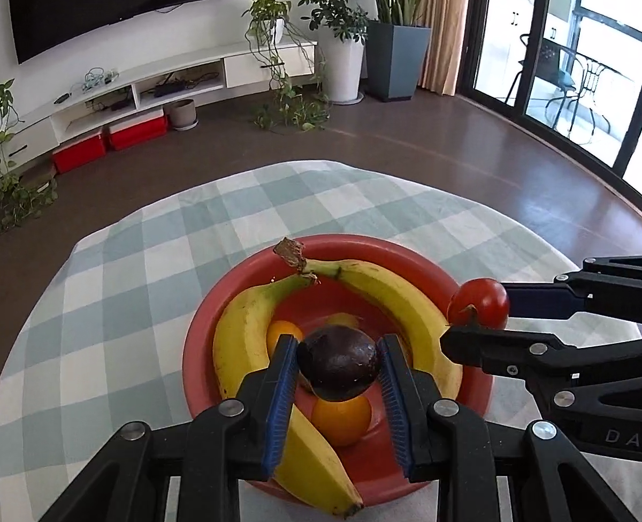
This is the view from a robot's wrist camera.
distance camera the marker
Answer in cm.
I can't spot any marker.
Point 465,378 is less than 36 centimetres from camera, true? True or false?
True
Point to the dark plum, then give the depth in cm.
339,365, 10.1 centimetres
